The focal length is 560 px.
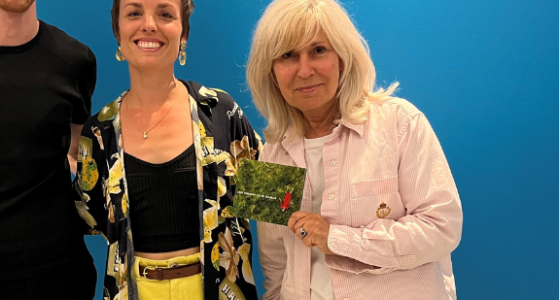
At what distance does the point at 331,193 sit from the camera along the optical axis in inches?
63.2

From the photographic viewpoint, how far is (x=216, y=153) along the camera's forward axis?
184 cm

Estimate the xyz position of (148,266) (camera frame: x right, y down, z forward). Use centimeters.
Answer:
(-42, 37, 176)

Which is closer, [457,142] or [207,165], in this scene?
[207,165]

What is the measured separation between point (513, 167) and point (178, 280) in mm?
1674

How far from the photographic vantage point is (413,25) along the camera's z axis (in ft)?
8.53

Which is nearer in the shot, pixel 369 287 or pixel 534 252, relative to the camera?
pixel 369 287

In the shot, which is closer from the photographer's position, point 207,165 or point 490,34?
point 207,165

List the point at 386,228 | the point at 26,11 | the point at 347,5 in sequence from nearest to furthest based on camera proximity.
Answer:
the point at 386,228
the point at 26,11
the point at 347,5

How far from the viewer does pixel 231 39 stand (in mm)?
2573

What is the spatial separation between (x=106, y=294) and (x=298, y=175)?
823mm

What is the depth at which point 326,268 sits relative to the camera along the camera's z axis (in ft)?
5.35

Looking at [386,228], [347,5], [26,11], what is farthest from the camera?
[347,5]

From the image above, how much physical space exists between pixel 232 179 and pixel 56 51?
0.78 metres

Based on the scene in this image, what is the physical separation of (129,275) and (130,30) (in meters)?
0.79

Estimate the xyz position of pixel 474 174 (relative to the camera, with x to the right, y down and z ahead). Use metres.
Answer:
(0.86, 0.11, 2.70)

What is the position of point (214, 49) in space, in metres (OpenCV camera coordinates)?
(-0.30, -0.47, 2.58)

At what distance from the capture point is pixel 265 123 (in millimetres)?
2741

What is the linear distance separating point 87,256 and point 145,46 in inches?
32.3

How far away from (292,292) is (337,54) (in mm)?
692

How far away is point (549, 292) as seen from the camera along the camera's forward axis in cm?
275

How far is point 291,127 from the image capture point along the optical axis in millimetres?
1740

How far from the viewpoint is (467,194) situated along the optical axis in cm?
271
